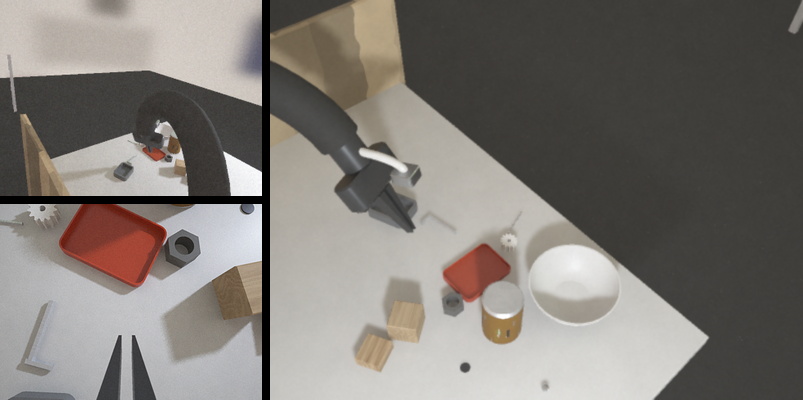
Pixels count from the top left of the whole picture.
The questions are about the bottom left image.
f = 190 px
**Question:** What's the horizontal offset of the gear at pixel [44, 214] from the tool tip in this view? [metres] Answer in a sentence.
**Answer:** Taken left-right from the claw, the gear at pixel [44, 214] is located 0.099 m to the left.

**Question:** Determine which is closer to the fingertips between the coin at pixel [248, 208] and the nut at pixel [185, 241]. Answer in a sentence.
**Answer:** Comparing distances from the fingertips to the coin at pixel [248, 208] and to the nut at pixel [185, 241], the shorter one belongs to the nut.

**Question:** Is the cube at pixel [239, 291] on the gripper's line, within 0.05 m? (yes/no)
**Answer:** no

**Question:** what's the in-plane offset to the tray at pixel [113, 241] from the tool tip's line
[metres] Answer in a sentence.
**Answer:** The sideways and vertical offset from the gripper's axis to the tray at pixel [113, 241] is 0.017 m to the left and 0.059 m up.

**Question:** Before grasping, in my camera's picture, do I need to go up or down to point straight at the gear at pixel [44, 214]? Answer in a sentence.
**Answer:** To line up on the gear at pixel [44, 214], the camera view shows the gripper should go up.

